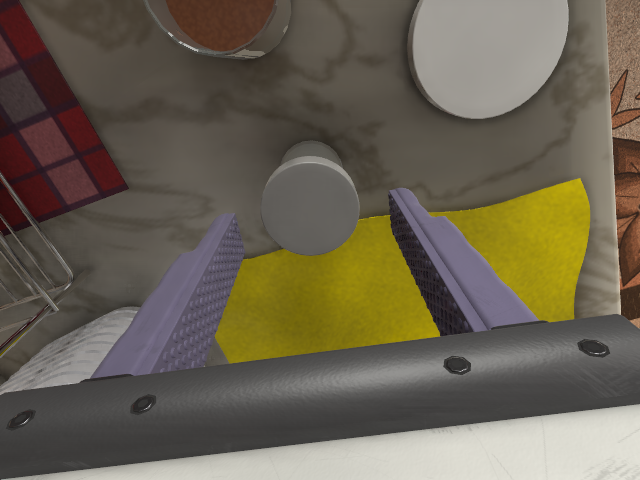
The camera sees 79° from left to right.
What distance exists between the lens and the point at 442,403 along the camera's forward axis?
63 millimetres

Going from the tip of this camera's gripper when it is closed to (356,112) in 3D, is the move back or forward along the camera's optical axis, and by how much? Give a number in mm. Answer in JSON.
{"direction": "forward", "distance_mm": 91}

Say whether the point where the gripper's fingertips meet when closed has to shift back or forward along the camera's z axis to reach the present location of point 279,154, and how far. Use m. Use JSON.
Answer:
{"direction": "forward", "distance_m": 0.104}

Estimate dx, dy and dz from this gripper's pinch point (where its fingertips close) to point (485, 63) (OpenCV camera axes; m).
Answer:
(0.119, -0.114, 0.064)

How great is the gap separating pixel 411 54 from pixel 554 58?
0.100 metres

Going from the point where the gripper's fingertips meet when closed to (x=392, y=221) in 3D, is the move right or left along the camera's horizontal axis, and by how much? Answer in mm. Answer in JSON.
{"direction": "right", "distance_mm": 41}

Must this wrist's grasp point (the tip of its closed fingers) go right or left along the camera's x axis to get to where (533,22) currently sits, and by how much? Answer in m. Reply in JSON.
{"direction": "right", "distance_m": 0.147}

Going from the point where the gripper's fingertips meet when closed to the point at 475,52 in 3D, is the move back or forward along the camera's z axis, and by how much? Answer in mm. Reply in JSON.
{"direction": "forward", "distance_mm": 61}

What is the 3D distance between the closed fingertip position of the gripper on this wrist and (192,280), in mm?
84

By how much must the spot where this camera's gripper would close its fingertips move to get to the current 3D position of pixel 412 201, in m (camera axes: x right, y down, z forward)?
(0.046, -0.008, -0.028)

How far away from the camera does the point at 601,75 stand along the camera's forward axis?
0.954ft

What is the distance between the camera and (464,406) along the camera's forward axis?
0.062m

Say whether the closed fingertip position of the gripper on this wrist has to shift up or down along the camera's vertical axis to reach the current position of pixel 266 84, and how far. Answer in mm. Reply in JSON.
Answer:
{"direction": "up", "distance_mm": 107}

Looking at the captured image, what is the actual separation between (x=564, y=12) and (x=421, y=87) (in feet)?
0.334

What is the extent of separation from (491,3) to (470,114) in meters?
0.070

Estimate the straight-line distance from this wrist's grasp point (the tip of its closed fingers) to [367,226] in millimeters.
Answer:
136

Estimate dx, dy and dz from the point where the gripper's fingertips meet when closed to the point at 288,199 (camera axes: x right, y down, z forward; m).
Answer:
(-0.016, -0.014, 0.022)

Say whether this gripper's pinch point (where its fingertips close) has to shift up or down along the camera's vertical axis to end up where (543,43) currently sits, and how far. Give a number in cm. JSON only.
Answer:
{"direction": "up", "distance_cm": 12.6}

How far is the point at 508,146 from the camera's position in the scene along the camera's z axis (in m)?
0.311

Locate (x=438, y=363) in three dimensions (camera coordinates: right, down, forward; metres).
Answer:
(0.022, 0.023, 0.071)
